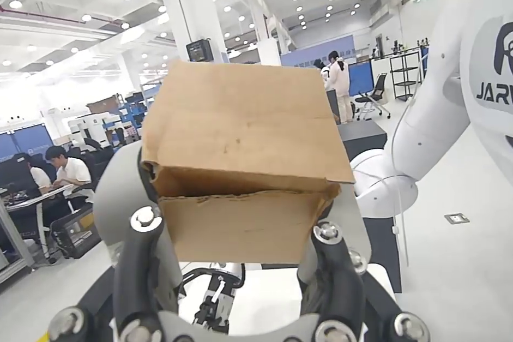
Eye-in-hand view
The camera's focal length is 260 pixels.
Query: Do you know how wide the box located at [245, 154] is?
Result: 0.079 m
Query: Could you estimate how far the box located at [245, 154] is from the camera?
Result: 0.101 m
